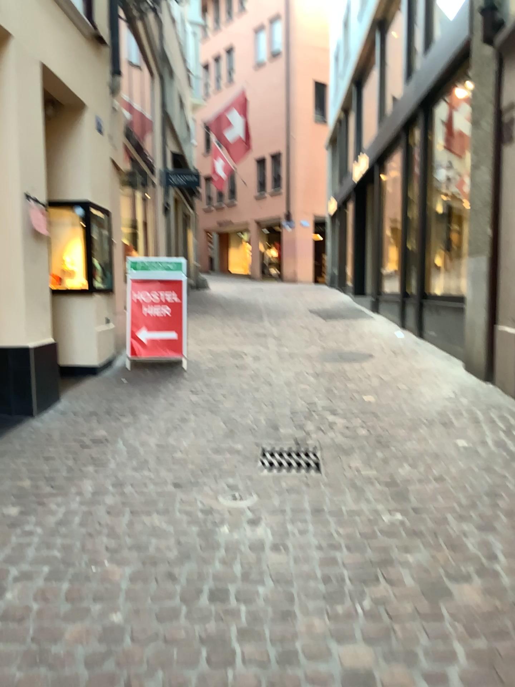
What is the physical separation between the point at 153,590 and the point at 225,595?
0.26 metres

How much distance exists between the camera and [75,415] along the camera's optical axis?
13.6 feet

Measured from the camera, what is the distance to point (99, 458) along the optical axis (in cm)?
333

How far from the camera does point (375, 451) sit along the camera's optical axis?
11.3ft

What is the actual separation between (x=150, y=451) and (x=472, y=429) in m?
2.08

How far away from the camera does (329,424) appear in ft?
13.1

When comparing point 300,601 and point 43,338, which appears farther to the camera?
point 43,338

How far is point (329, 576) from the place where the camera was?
214 cm

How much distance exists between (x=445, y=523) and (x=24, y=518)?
6.22ft

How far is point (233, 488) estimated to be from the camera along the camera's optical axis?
2.94m

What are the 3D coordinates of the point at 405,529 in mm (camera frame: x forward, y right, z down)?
(2471, 646, 837)

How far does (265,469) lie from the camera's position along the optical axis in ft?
10.5

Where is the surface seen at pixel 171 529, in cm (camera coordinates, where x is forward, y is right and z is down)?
(251, -37, 85)

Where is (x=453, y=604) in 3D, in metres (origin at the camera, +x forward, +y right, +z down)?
(1.95, 0.68, 0.92)

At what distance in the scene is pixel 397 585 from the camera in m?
2.07

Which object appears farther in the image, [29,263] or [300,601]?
[29,263]

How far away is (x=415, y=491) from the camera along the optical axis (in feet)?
9.30

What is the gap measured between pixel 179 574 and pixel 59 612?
442 mm

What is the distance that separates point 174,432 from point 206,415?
16.4 inches

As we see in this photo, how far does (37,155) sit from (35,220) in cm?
50
